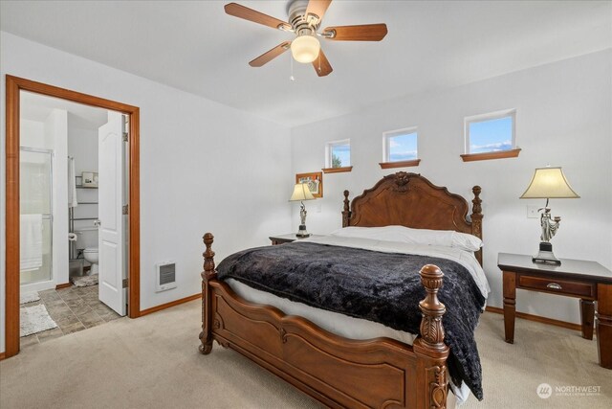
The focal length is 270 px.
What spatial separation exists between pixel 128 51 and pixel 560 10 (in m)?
3.43

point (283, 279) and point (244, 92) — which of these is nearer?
point (283, 279)

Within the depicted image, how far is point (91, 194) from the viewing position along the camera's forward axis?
4.76 meters

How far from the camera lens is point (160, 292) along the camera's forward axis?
122 inches

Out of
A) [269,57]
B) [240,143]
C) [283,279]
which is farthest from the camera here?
[240,143]

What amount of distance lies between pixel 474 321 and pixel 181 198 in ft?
10.3

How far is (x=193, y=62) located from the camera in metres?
2.61

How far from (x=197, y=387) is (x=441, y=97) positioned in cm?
373

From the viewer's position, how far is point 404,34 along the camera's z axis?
85.3 inches

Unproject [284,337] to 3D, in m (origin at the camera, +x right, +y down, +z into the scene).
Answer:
(-0.13, 0.82, 1.66)

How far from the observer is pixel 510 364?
201cm

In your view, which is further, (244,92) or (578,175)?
(244,92)

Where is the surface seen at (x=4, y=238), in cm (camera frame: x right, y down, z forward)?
(-240, 27, 216)

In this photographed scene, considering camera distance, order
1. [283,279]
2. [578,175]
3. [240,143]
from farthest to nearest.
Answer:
[240,143]
[578,175]
[283,279]

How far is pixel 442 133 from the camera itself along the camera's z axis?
129 inches

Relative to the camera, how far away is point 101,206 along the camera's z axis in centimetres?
331

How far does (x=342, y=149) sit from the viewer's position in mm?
4316

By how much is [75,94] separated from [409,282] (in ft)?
10.6

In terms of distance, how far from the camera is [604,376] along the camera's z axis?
1858mm

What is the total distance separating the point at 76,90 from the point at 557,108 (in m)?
4.57

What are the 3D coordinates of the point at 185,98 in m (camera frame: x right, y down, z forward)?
(-1.48, -1.31, 3.34)

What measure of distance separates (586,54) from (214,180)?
4.12 m

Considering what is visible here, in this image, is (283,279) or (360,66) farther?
(360,66)
